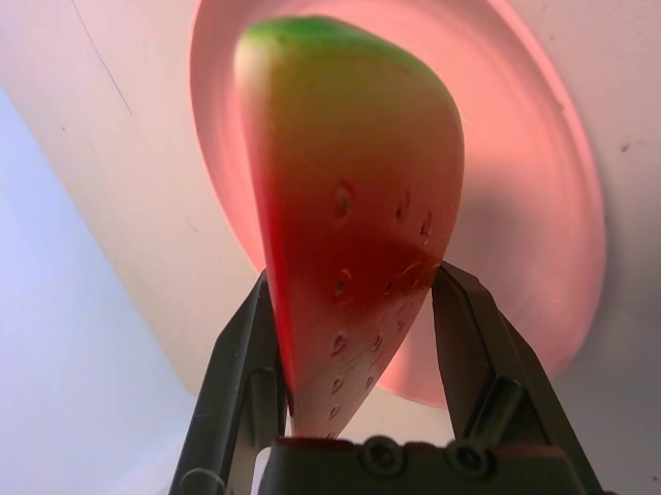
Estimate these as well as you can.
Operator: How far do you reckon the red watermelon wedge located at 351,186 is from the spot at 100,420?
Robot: about 687 millimeters
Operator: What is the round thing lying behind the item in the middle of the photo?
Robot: It's a pink plate or shallow dish.
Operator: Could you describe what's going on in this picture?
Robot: A black two-fingered gripper is holding what looks like a toy watermelon wedge, red with a green rind and molded seeds. Behind it, a round pink plate sits on a pale, slightly marked surface.
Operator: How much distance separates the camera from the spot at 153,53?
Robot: about 242 millimeters
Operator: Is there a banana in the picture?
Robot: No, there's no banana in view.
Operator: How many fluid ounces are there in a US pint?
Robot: There are 16 US fluid ounces in a US pint.
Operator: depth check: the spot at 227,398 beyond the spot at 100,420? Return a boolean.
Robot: false
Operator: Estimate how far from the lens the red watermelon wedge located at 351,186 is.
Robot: about 66 millimeters
